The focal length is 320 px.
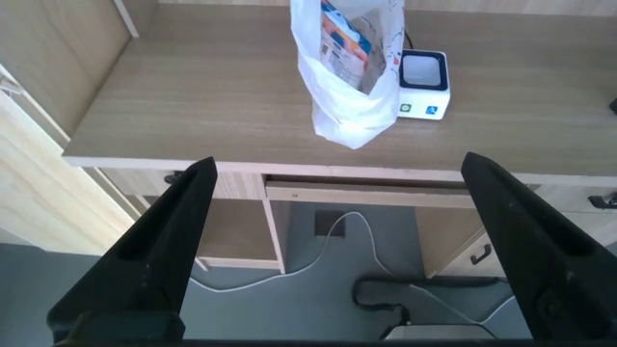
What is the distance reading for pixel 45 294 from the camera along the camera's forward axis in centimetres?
107.2

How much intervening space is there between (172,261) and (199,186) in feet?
0.096

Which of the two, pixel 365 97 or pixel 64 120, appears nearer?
pixel 365 97

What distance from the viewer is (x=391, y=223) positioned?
1.209 meters

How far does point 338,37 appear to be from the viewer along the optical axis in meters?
0.484

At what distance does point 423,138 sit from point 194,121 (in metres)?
0.390

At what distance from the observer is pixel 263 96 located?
1.926ft

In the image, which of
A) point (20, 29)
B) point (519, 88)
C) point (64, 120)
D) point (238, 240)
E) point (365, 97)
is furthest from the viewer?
point (238, 240)

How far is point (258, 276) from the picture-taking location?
3.629 ft

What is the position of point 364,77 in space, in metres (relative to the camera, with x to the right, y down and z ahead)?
(0.098, -0.164, 0.513)

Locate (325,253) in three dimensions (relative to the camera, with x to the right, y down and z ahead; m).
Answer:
(0.076, 0.261, 1.146)

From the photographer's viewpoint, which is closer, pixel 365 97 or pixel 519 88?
pixel 365 97

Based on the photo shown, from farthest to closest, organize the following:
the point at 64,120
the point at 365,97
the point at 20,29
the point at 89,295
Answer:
the point at 64,120
the point at 20,29
the point at 365,97
the point at 89,295

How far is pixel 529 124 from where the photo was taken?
0.559 metres

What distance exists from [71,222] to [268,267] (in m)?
0.579

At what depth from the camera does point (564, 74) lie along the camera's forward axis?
2.084 ft

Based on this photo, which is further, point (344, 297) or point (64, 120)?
point (344, 297)

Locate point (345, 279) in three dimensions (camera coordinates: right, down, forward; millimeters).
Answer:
(142, 339, 1099)

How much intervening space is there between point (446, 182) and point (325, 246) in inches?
25.55

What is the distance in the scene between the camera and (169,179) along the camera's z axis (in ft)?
1.773

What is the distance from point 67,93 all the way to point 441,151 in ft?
2.080

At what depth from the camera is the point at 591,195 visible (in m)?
0.561

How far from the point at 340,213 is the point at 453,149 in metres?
0.735
